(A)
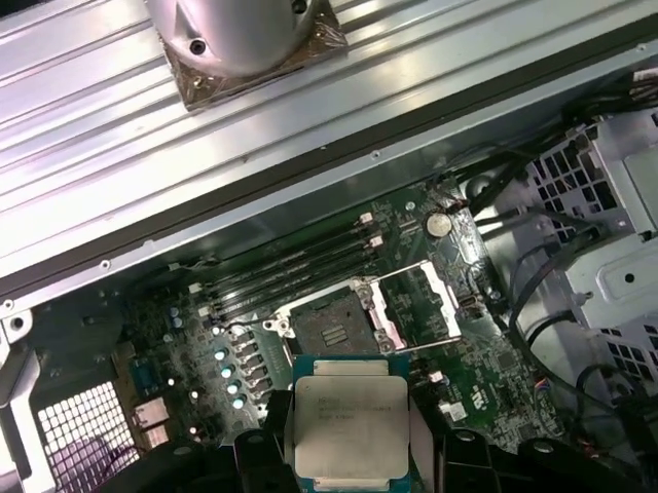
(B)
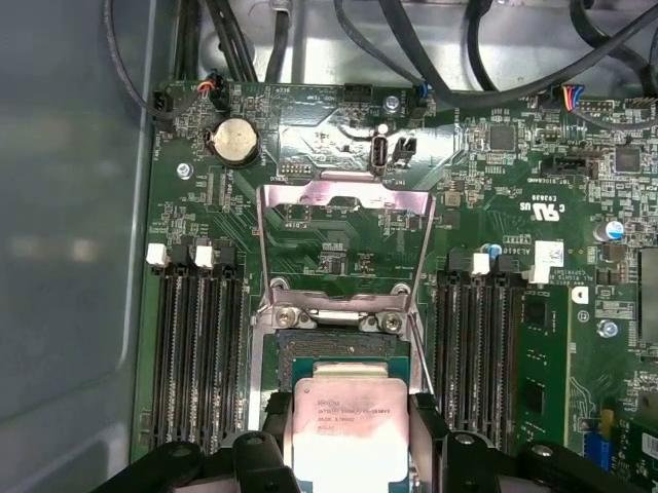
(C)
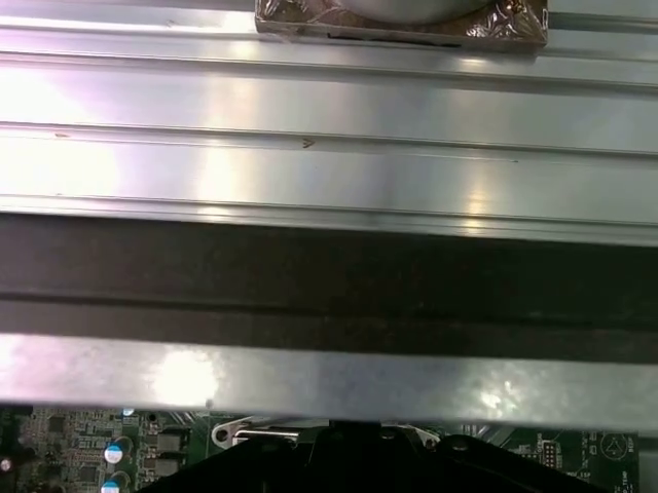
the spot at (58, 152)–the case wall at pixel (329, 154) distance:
15 centimeters
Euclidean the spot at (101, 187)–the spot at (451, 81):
20 centimeters
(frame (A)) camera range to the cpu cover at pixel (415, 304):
33 centimeters
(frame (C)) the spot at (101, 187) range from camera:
22 centimeters
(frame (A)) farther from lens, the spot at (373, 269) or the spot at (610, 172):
The spot at (373, 269)
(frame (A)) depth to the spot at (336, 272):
33 centimeters
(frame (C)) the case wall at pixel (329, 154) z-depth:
22 centimeters
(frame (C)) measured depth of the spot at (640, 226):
22 centimeters
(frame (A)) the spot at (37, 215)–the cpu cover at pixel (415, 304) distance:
35 centimeters
